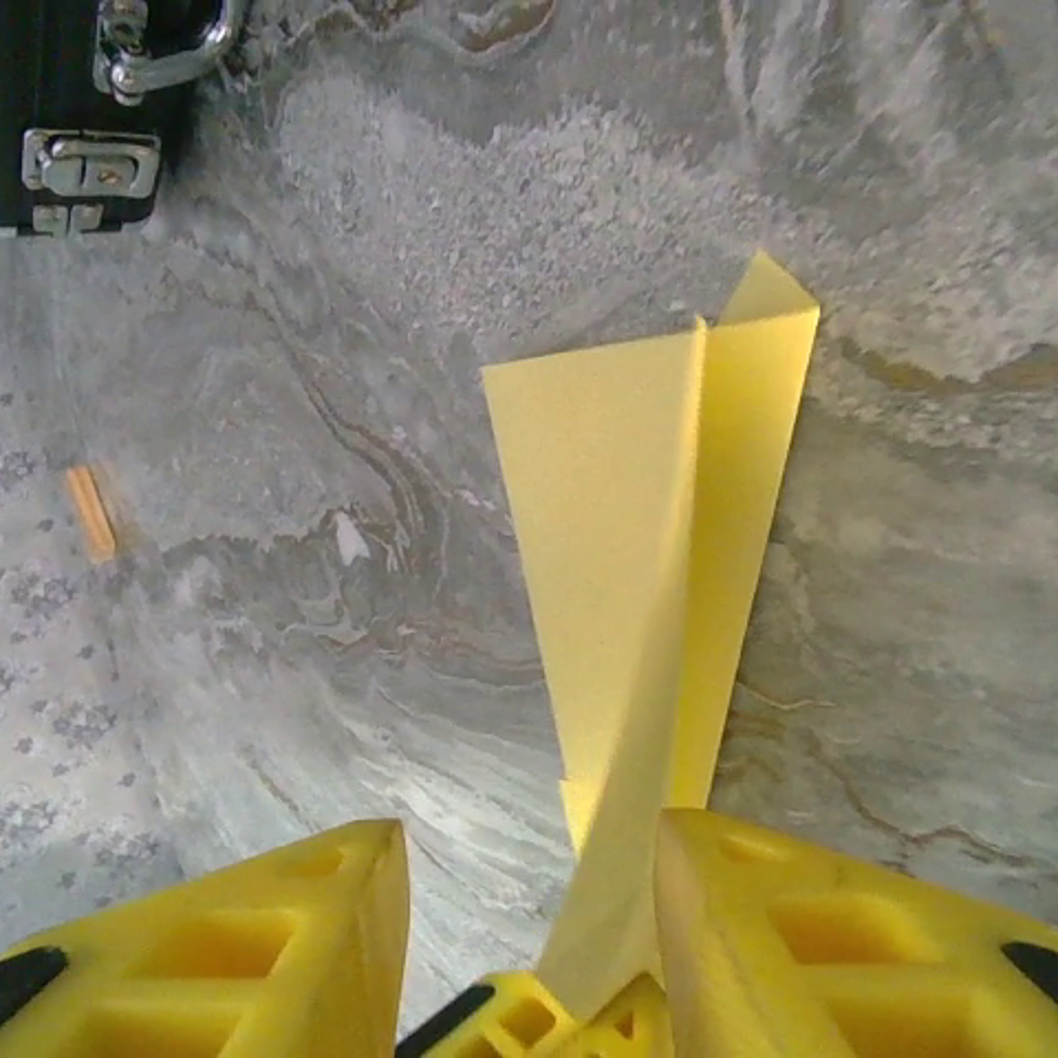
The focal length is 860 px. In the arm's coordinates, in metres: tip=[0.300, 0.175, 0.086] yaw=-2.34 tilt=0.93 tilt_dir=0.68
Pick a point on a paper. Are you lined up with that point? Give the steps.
Paper: pixel (644, 450)
Going straight down, the gripper lands at: (900, 656)
Gap right in the picture ~ -0.053 m
Gap up in the picture ~ 0.023 m
Picture right, in the arm's axes = (cos(yaw), sin(yaw)) = (cos(-2.34), sin(-2.34)) = (-0.696, -0.718)
Picture up, in the arm's axes = (-sin(yaw), cos(yaw)) = (0.718, -0.696)
Move = gap right * picture right + gap up * picture up = -0.053 * (-0.696, -0.718) + 0.023 * (0.718, -0.696) = (0.053, 0.022) m
Goal = tip + move = (0.300, 0.175) + (0.053, 0.022) = (0.353, 0.197) m
Length of the move = sqrt(0.053**2 + 0.022**2) = 0.057 m
Lined up (within 0.02 m)? 0.057 >= 0.02, so no
